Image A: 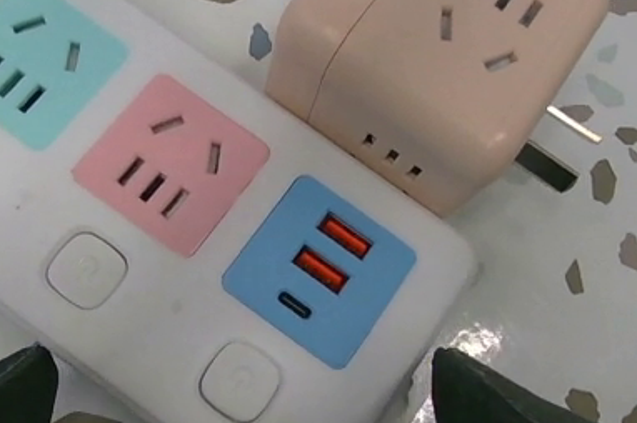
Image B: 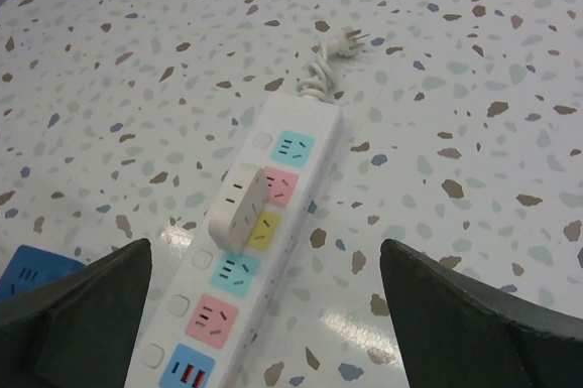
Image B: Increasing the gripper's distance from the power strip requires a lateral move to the right.
